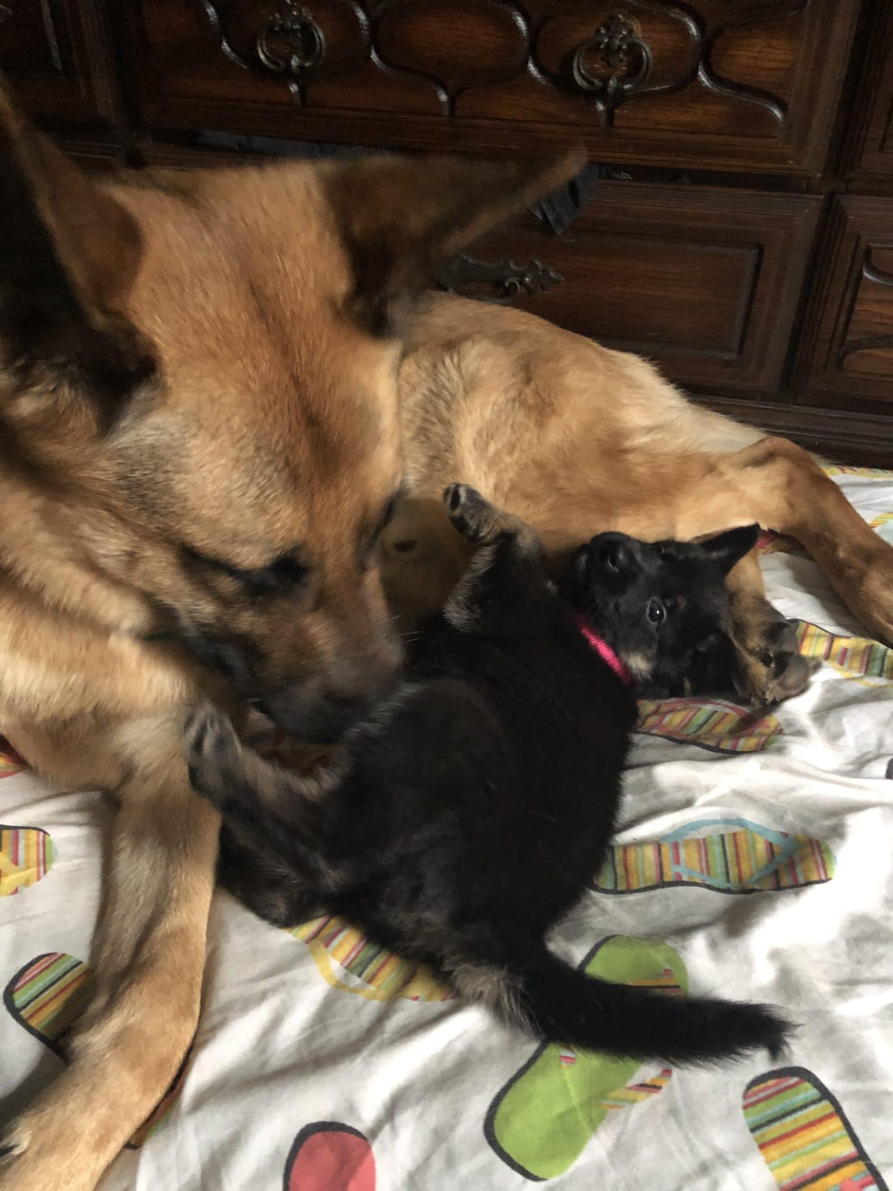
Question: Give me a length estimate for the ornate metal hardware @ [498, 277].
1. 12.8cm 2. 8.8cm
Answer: 1. 12.8cm

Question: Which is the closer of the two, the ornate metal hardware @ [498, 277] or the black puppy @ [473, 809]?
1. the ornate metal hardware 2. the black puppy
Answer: 2. the black puppy

